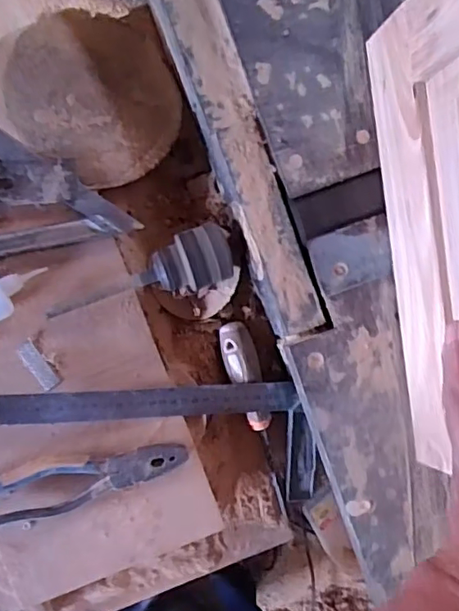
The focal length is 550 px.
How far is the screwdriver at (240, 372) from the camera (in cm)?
53.4
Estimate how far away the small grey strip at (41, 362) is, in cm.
50.6
